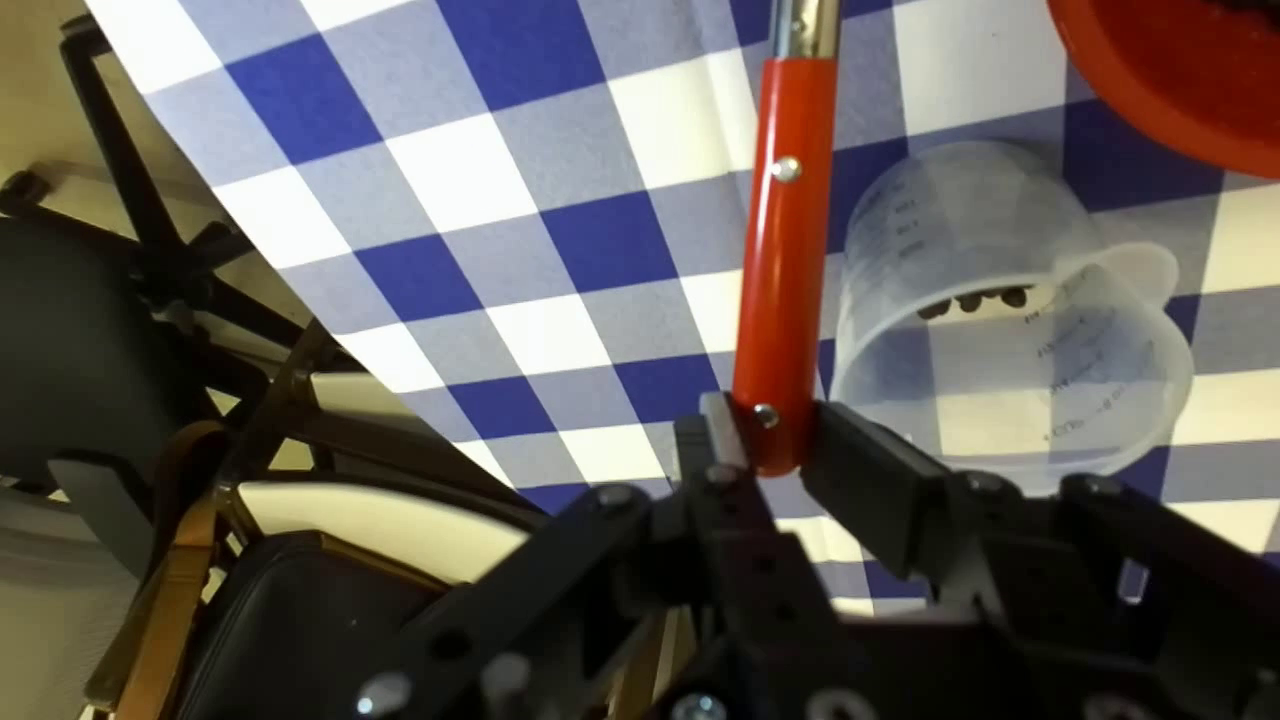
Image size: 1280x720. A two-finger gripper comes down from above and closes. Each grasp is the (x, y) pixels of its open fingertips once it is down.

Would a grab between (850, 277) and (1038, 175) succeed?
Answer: No

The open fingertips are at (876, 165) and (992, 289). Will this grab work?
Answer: Yes

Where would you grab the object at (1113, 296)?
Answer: [[823, 340], [1175, 295]]

